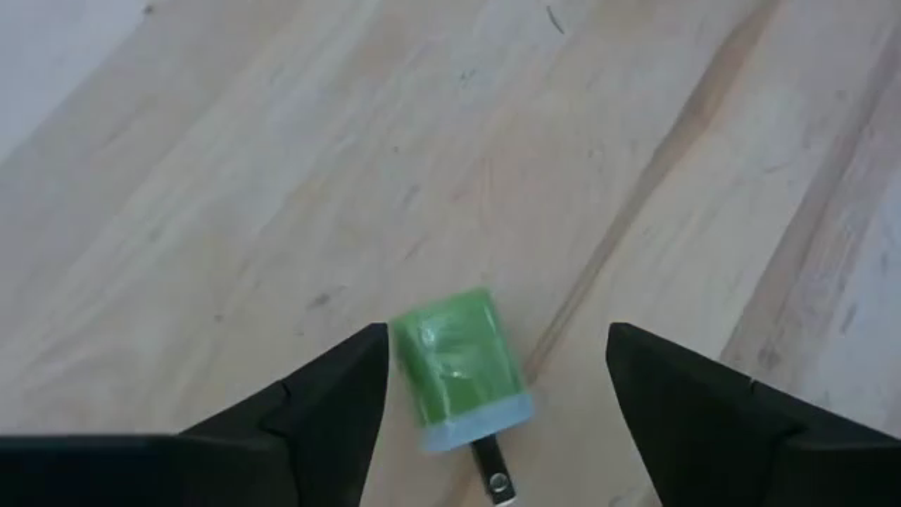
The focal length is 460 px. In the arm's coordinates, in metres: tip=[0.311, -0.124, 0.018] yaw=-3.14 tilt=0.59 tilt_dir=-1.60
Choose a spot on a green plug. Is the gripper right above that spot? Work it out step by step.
Green plug: at (454, 369)
Spot straight below the gripper: (496, 337)
Gap right in the image ≈ -0.010 m
Gap up in the image ≈ -0.008 m
Image right, in the arm's axes = (cos(yaw), sin(yaw)) = (cos(-3.14), sin(-3.14)) = (-1.000, -0.002)
Image up, in the arm's axes = (-sin(yaw), cos(yaw)) = (0.002, -1.000)
Move = gap right × image right + gap up × image up = -0.010 × (-1.000, -0.002) + (-0.008) × (0.002, -1.000) = (0.010, 0.008) m
Target = tip + move = (0.311, -0.124) + (0.010, 0.008) = (0.321, -0.116) m
Length of the move = √(0.010² + 0.008²) = 0.013 m
Lined up (within 0.02 m)? 0.013 < 0.02, so yes
